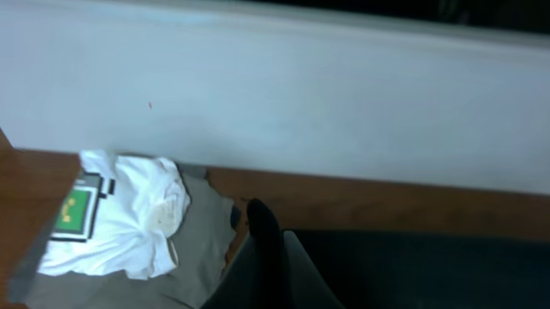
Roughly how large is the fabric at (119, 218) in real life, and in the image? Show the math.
True span ~ 18.0 cm
Edges: (60, 211), (179, 225)
Span in pixels = sqrt((179 - 60)**2 + (225 - 211)**2) = 120 px
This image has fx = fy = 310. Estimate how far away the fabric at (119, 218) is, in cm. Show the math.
Distance from the camera = focal length * true span / span in pixels = 310 * 18.0 / 120 = 46.5 cm
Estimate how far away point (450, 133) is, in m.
0.664
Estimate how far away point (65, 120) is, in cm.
67.4
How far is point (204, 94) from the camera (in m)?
0.616
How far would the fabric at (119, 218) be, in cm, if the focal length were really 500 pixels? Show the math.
Distance from the camera = focal length * true span / span in pixels = 500 * 18.0 / 120 = 75.0 cm
